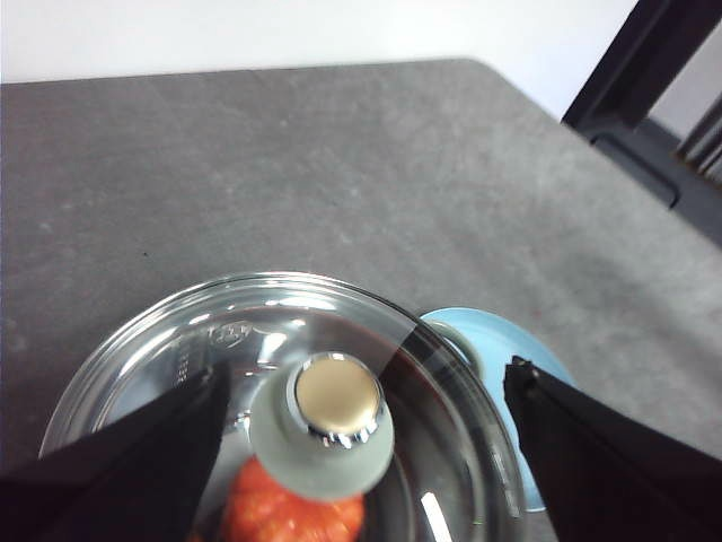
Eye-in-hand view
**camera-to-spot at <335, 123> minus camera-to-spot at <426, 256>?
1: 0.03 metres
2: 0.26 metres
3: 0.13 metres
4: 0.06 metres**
3

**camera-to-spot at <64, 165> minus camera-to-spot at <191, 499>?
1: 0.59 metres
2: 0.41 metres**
2

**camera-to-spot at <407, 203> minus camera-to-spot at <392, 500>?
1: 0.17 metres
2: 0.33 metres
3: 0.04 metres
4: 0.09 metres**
2

